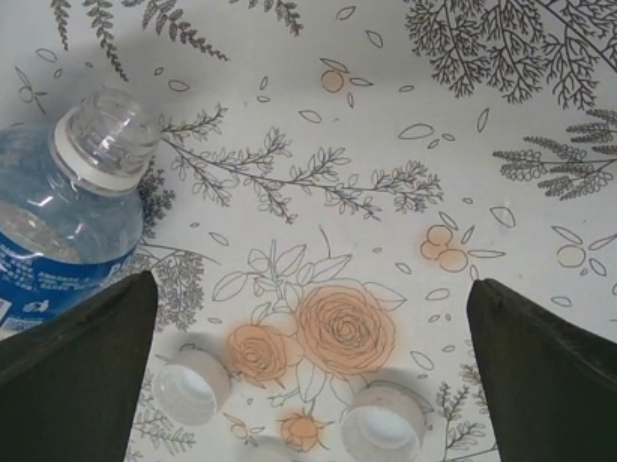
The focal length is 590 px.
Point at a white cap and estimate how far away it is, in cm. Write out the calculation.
Pixel: (382, 431)
Opposite edges: (346, 417), (421, 442)
Apparent span = √((421 − 346)² + (442 − 417)²) = 79 px
True span ≈ 2.9 cm
Distance from the camera = focal length × true span / apparent span = 590 × 2.9 / 79 = 21.7 cm
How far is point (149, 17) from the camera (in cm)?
20.9
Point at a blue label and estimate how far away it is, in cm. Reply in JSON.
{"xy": [5, 285], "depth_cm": 19.2}
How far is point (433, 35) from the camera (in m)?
0.178
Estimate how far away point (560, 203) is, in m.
0.181
